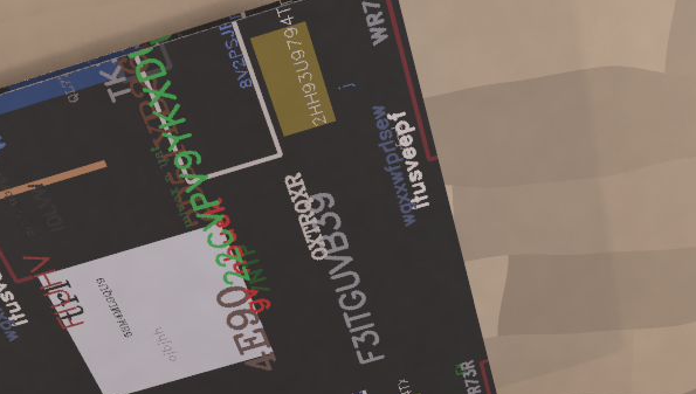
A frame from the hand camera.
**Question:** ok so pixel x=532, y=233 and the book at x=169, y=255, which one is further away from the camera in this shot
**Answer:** pixel x=532, y=233

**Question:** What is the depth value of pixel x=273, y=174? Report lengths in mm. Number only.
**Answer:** 166

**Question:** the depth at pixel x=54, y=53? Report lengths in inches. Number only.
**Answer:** 6.8

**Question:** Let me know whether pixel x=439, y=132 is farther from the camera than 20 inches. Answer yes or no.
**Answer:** No.

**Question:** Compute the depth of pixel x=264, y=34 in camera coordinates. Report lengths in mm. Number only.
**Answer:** 152

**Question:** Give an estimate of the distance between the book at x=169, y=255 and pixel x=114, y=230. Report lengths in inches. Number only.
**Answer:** 0.6

